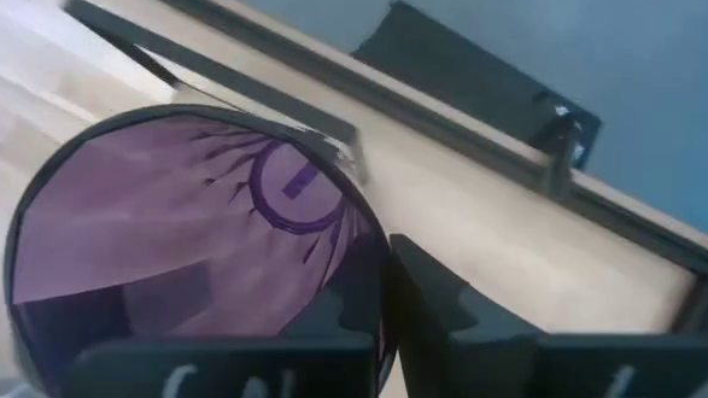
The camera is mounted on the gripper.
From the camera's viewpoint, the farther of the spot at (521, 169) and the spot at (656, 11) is the spot at (656, 11).
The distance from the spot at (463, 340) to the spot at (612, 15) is 133.8 centimeters.
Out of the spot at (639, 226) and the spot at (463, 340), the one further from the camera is the spot at (639, 226).
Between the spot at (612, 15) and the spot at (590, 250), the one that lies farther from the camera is the spot at (612, 15).
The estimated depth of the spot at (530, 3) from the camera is 110.2 centimeters.
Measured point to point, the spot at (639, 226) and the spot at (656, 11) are 105.1 centimeters apart.
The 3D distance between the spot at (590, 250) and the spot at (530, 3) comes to 98.4 centimeters.
